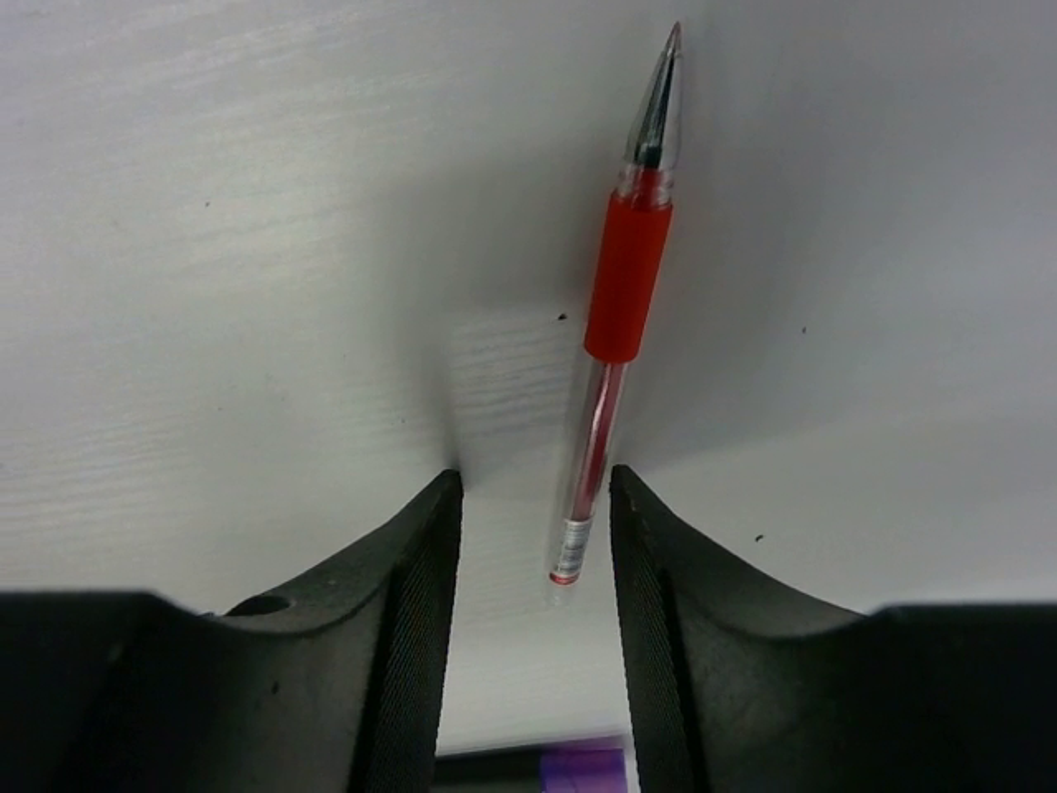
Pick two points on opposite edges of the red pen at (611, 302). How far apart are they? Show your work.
True size ≈ 1.0 cm
Edges: (592, 299), (647, 309)
Apparent size = √((647 - 592)² + (309 - 299)²) = 56 px
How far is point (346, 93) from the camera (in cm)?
9.5
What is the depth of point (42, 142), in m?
0.097
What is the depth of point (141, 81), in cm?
9.2
